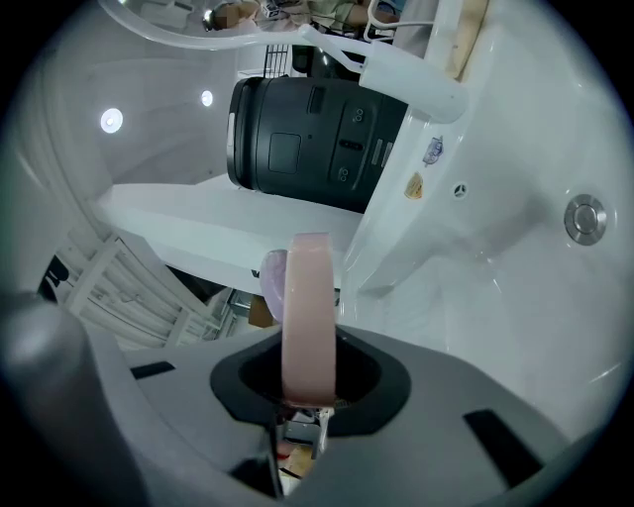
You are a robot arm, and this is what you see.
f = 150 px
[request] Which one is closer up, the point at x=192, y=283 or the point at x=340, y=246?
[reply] point at x=340, y=246
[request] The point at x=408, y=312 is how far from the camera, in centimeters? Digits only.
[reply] 23.3
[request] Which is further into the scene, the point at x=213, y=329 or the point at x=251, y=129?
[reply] point at x=213, y=329
